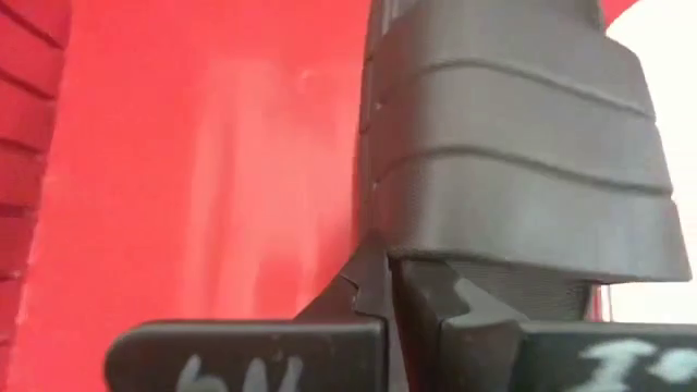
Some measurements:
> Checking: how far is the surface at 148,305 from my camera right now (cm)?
18.9 cm
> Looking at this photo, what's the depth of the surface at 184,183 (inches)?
7.9 in
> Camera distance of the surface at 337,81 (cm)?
21.5 cm
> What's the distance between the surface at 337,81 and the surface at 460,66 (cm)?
12.6 cm
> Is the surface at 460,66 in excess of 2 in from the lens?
yep
